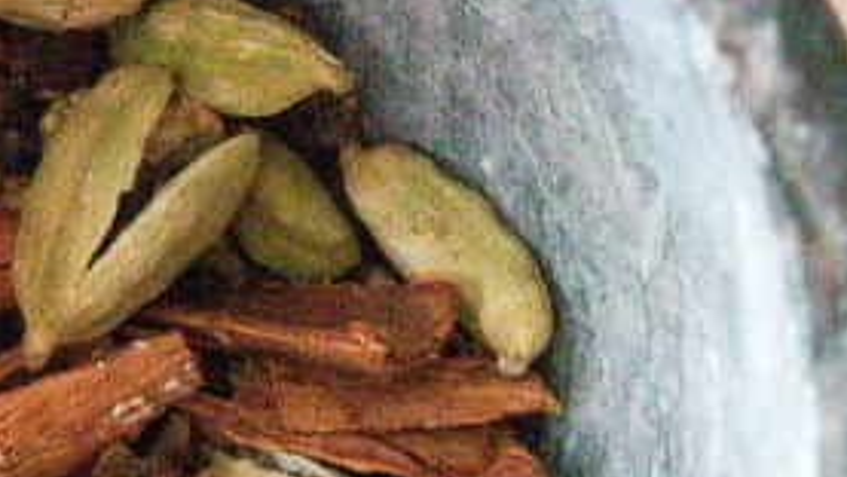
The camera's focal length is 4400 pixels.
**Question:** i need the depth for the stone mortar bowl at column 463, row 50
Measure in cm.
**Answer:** 27.4 cm

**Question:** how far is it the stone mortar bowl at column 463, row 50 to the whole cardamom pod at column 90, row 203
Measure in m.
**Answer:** 0.025 m

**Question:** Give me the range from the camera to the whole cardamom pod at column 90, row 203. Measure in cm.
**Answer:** 27.6 cm

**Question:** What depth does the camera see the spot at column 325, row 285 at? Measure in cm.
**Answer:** 28.2 cm

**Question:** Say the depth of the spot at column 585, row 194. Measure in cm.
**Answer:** 27.1 cm

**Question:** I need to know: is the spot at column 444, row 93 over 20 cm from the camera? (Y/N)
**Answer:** Y

